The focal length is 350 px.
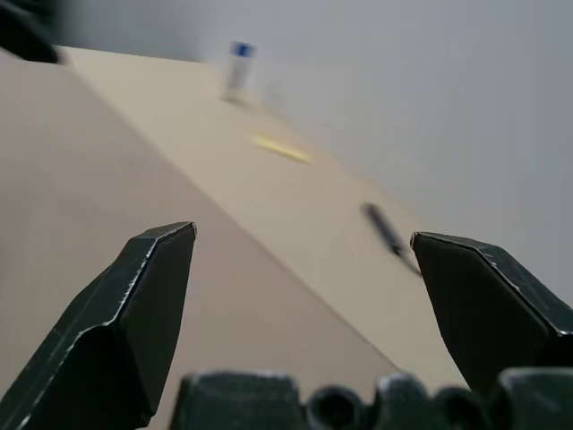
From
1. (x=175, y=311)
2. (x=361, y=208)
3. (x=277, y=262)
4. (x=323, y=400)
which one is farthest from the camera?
(x=361, y=208)

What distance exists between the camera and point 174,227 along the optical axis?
9.2 cm

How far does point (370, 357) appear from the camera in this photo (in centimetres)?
35.9

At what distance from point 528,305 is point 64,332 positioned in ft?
0.256

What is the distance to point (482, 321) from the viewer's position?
0.238 ft

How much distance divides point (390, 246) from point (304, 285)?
20.9 centimetres

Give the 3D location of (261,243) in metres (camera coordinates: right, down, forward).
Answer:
(-0.027, 0.037, 0.445)

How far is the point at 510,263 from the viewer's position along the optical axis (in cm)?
7.1

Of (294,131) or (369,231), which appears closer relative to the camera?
(369,231)

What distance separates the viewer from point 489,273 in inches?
2.76

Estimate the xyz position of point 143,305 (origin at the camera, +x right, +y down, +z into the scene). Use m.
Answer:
(-0.025, 0.017, 0.065)

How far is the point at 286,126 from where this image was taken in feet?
2.658

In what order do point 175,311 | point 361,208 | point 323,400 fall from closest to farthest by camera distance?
point 323,400, point 175,311, point 361,208

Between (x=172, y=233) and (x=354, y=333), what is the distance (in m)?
0.335

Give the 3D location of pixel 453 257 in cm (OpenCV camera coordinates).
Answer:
(4.0, 1.0, 8.2)

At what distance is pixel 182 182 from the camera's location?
0.482 metres

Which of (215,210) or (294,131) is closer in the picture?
(215,210)

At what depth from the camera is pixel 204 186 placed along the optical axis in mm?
496

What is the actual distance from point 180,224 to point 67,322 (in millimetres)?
43

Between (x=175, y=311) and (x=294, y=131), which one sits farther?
(x=294, y=131)

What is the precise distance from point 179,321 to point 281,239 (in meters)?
0.384

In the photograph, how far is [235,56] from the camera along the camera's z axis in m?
0.797
